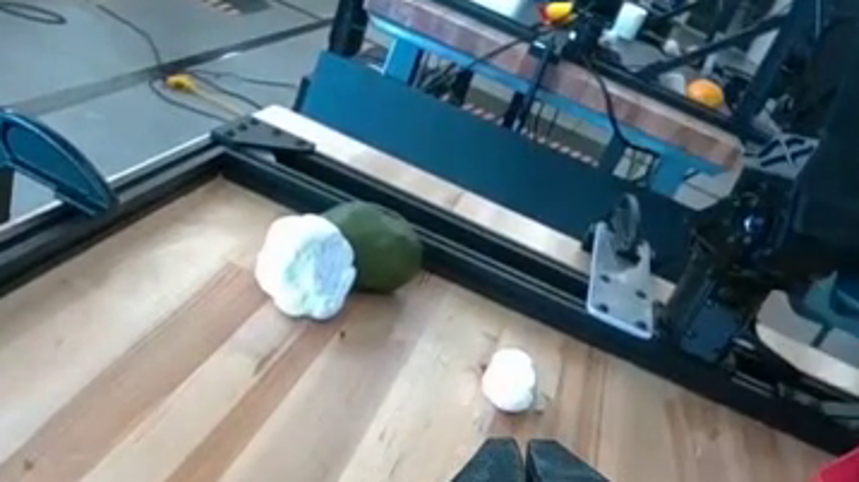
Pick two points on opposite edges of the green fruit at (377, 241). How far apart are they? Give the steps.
Physical span: about 5.8 cm
Opposite edges: (360, 201), (398, 287)
Apparent span = sqrt((398 - 360)^2 + (287 - 201)^2) = 94 px
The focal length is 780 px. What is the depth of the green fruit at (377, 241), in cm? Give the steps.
Distance = focal length * physical span / apparent span = 780 * 5.8 / 94 = 48.1 cm
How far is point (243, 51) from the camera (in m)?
3.721
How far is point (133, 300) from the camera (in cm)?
40.5
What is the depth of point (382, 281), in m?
0.488
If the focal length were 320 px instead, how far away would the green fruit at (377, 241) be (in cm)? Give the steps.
Distance = focal length * physical span / apparent span = 320 * 5.8 / 94 = 19.7 cm
